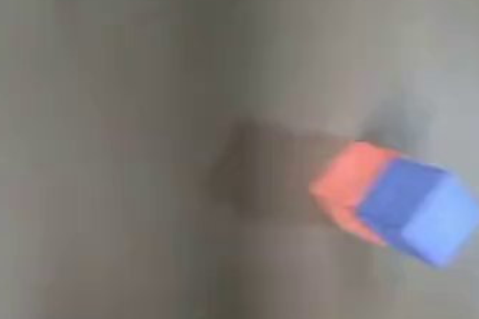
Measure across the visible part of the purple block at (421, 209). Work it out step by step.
Real size ≈ 8.3 cm
Opposite edges: (378, 177), (464, 241)
Size in pixels = √((464 − 378)² + (241 − 177)²) = 107 px
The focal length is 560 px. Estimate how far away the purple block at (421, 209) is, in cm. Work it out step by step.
Distance = focal length × real size ÷ size in pixels = 560 × 8.3 ÷ 107 = 43.4 cm
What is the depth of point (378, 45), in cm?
49.3
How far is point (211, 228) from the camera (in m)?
0.49
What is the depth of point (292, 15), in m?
0.45
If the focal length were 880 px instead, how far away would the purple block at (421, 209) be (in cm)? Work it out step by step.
Distance = focal length × real size ÷ size in pixels = 880 × 8.3 ÷ 107 = 68.3 cm
